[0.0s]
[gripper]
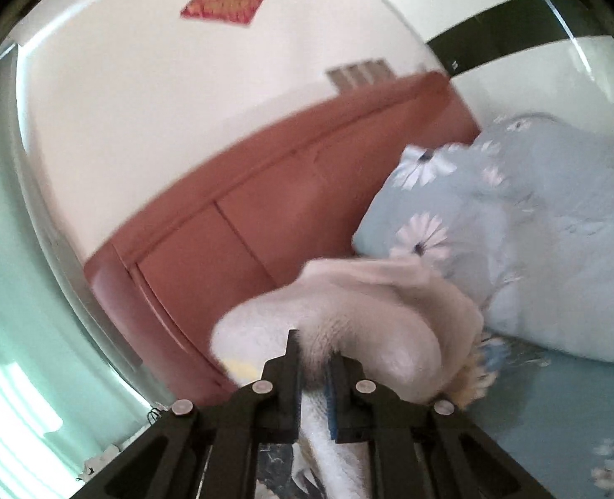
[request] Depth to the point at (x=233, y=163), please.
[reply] Approximately 62.0 centimeters
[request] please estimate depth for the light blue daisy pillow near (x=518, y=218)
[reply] Approximately 44.0 centimeters
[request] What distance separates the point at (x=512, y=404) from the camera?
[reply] Approximately 25.3 centimeters
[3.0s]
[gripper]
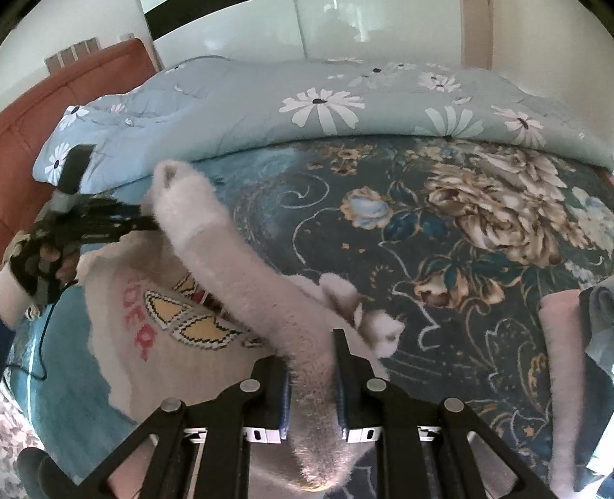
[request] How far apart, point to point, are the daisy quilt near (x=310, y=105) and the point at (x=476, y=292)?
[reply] Approximately 47.2 centimeters
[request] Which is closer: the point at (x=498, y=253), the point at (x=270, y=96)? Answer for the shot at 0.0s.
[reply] The point at (x=498, y=253)
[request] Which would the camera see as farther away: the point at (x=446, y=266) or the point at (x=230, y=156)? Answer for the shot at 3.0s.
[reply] The point at (x=230, y=156)
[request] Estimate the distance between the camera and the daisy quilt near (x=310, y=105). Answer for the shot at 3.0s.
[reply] Approximately 49.0 centimeters
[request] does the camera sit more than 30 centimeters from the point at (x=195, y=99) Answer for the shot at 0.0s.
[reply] Yes
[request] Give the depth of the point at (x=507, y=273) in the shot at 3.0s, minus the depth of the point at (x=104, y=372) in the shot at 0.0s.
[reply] -47.0 centimeters
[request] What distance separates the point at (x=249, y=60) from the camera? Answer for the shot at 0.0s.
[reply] Approximately 74.6 centimeters
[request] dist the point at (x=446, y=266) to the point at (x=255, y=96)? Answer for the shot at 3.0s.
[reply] Approximately 66.3 centimeters
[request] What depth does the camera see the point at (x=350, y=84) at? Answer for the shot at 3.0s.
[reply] Approximately 58.9 centimeters
